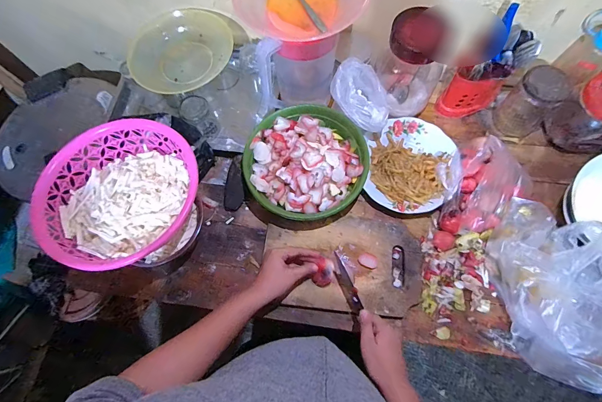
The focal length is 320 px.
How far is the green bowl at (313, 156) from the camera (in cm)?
63.8
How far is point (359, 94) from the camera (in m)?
0.610
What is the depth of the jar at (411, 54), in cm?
63.5
